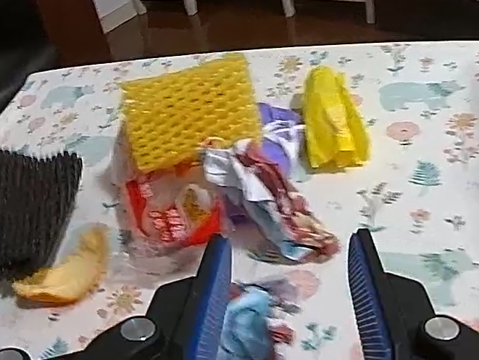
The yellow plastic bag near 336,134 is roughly four centimetres across.
